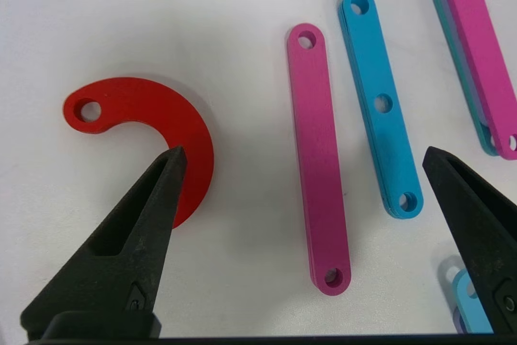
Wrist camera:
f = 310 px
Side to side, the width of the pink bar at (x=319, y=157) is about 2.0 centimetres.
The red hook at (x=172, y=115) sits 13.5 centimetres from the camera.
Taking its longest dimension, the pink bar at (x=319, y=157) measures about 13.3 centimetres.
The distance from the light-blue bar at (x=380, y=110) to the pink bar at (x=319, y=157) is 4.6 centimetres.
